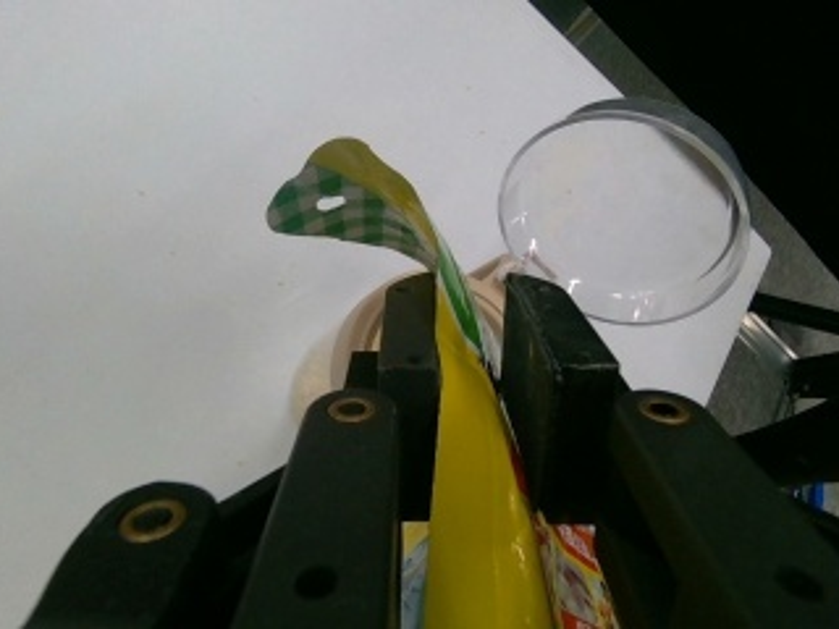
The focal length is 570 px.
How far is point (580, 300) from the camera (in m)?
0.210
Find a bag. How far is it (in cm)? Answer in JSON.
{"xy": [475, 499], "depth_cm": 8.0}
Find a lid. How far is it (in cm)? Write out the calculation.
Position in the image: (620, 208)
Endpoints: (535, 136), (733, 283)
Span in pixels = sqrt((733 - 535)**2 + (283 - 136)**2) = 247 px
Real span ~ 7.7 cm
Depth = focal length * real span / span in pixels = 570 * 7.7 / 247 = 17.8 cm
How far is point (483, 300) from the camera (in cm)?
21.6
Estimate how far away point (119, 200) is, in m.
0.266
